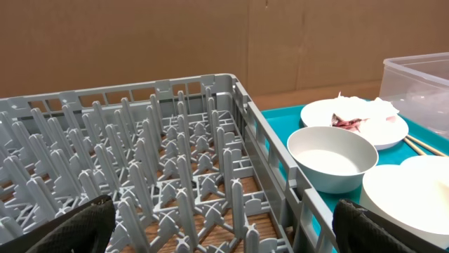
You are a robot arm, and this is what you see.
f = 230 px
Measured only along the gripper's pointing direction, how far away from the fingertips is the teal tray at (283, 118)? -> 39.4 centimetres
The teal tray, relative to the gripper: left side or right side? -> right
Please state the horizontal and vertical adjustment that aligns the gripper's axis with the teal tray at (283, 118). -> 12.8 centimetres to the right, 13.3 centimetres down
